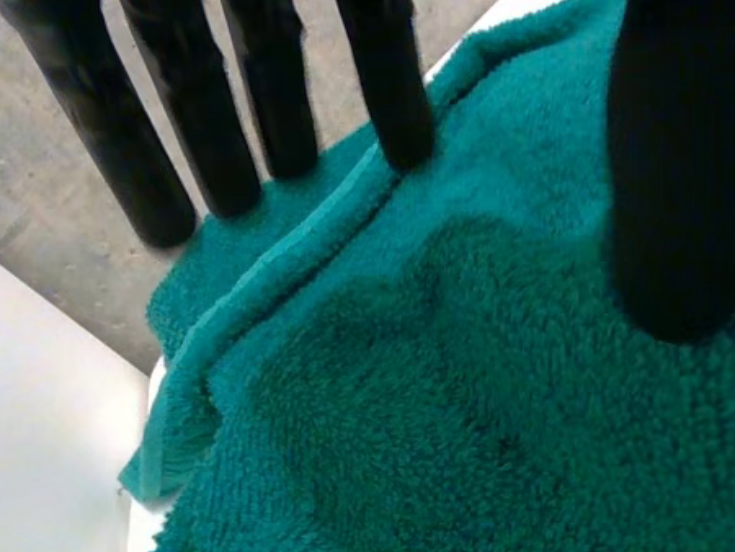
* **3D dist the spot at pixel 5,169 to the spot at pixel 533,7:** 38 centimeters
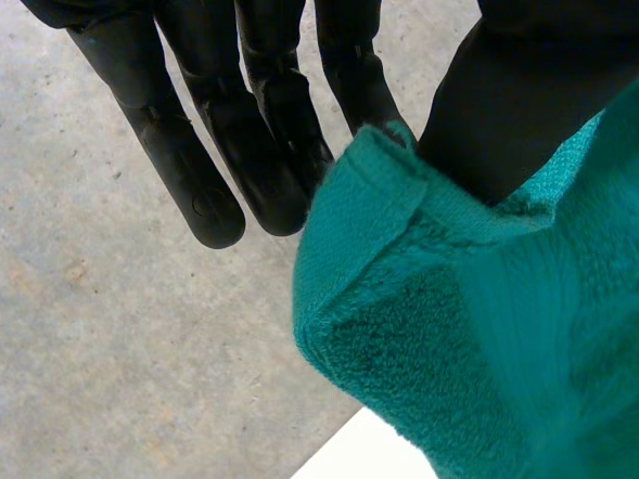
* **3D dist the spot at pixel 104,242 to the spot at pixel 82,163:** 11 centimeters
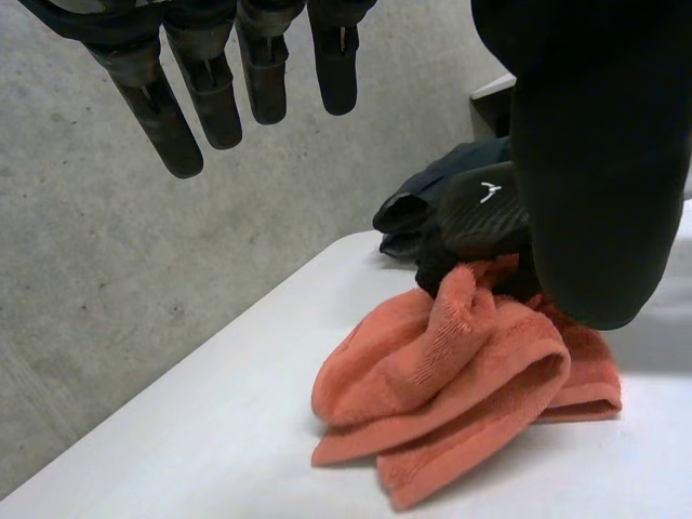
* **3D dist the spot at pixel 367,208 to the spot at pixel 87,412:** 75 centimeters
